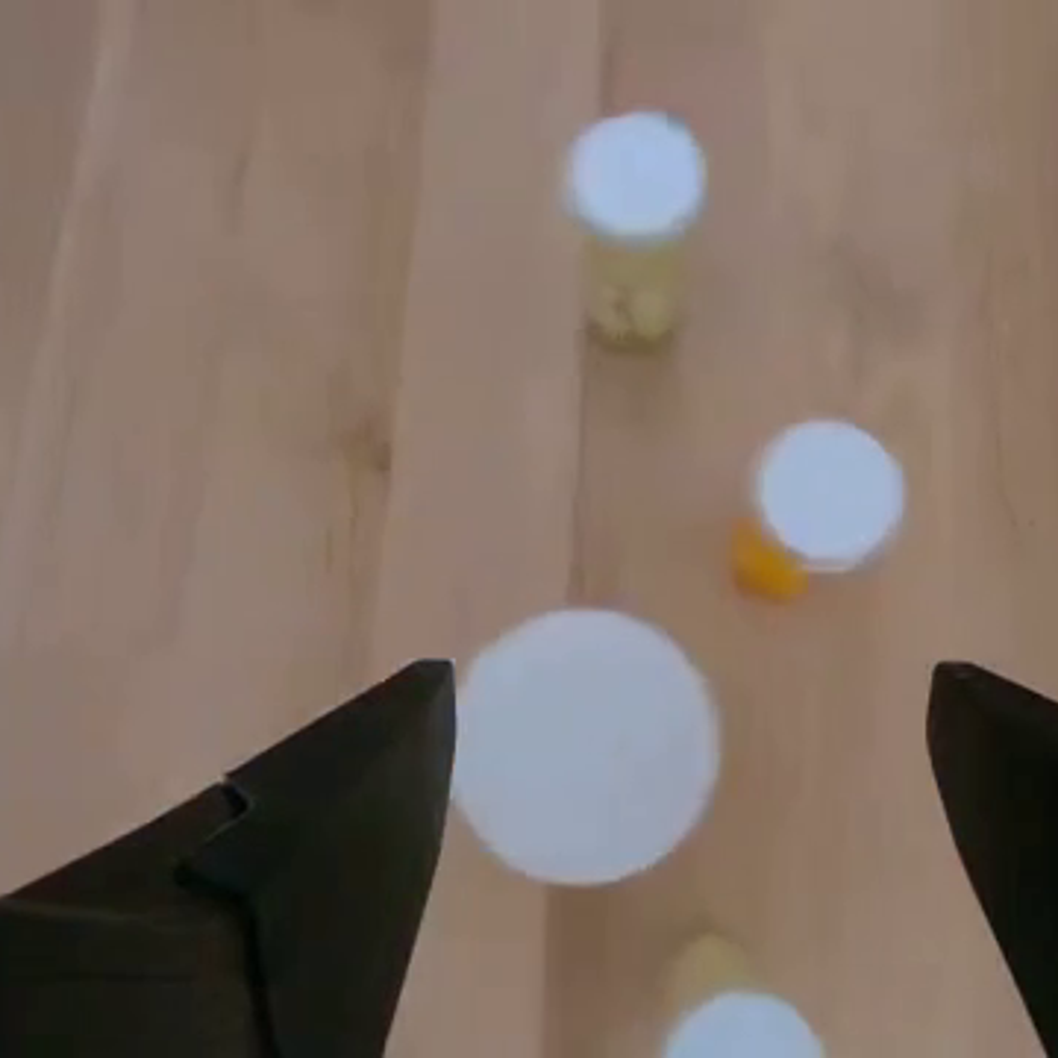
For moving the bottle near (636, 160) to the round white cap near (833, 486), state the direction in the image: up or down.
=> down
With the bottle as reference, answer right or left: where is the round white cap near (833, 486) in the image?
=> right
Is the width of the round white cap near (833, 486) too great for fingers that open to 0.05 meters? Write 1 for yes and 0 for no.
=> 0
